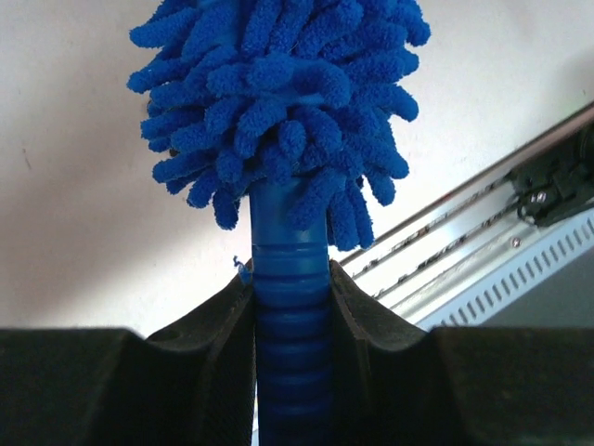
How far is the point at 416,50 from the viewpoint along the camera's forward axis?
1.165 feet

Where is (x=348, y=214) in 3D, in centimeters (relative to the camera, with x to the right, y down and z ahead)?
(1.6, -0.3, 11.2)

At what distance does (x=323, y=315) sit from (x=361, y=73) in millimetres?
73

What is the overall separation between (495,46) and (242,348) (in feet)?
1.346

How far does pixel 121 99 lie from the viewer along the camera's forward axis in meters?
0.315

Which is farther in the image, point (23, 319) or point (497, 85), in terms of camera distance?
point (497, 85)

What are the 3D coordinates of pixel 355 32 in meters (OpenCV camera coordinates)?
(0.016, -0.053, 0.100)

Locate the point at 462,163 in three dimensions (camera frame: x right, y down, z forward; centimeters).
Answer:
(16.7, -6.0, 36.6)

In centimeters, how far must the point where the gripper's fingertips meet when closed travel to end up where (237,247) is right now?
19.2

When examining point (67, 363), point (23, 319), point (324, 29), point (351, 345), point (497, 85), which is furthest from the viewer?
point (497, 85)

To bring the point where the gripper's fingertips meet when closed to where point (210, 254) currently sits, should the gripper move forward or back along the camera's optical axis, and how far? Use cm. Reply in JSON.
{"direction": "forward", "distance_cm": 18.1}

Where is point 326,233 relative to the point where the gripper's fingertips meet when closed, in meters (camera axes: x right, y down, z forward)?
(0.011, -0.014, -0.032)

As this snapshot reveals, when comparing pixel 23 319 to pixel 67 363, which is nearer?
pixel 67 363

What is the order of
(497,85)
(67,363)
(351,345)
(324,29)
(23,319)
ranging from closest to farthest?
1. (67,363)
2. (351,345)
3. (324,29)
4. (23,319)
5. (497,85)

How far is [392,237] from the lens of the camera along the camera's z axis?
35.7 centimetres

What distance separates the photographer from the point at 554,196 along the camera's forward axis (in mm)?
368

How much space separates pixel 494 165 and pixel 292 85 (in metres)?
0.351

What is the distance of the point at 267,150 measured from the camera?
103 millimetres

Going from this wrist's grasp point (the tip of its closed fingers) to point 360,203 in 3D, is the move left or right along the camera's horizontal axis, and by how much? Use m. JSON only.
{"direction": "right", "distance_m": 0.022}

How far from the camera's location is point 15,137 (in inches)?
11.92

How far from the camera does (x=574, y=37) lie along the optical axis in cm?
38.2

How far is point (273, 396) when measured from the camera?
0.113 metres

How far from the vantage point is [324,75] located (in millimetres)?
94

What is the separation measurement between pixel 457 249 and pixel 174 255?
0.275 metres

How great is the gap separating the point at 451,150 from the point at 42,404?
38.7 cm

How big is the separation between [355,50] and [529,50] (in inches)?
14.83

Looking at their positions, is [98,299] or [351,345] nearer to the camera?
[351,345]
